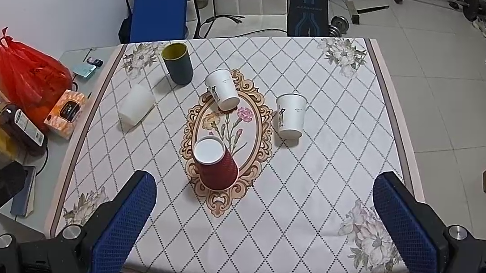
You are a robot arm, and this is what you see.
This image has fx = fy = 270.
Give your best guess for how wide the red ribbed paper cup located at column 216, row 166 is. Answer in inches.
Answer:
2.9 inches.
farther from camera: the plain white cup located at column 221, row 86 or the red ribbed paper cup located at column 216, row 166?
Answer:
The plain white cup.
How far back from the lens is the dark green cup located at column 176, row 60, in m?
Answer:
0.689 metres.
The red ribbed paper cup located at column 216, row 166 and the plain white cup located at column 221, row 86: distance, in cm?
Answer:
25.6 centimetres.
